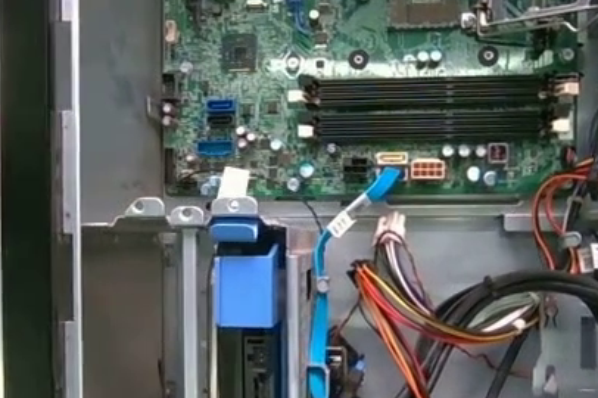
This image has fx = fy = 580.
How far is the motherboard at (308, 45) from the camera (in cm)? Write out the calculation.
Actual span ~ 24.6 cm
Edges: (164, 45), (576, 45)
Span in pixels = 576 - 164 = 412 px
Distance = focal length * actual span / span in pixels = 580 * 24.6 / 412 = 34.6 cm
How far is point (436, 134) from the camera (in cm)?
33.8
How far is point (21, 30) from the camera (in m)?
0.205
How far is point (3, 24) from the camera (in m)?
0.205
